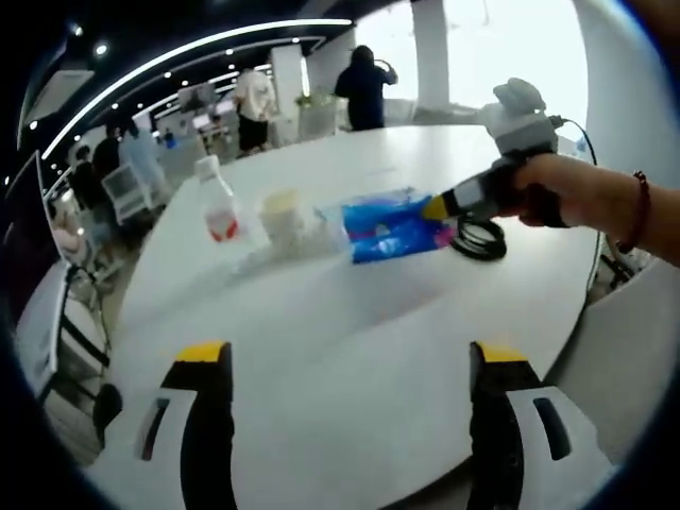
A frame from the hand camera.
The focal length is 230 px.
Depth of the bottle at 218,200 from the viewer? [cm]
25.1 cm.
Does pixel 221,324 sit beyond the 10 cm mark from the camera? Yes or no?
Yes.
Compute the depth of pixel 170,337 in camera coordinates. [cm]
22.4 cm.
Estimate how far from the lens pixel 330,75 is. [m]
4.075 m.
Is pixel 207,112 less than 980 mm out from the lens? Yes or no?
No.
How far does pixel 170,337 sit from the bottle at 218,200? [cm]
20.5 cm.
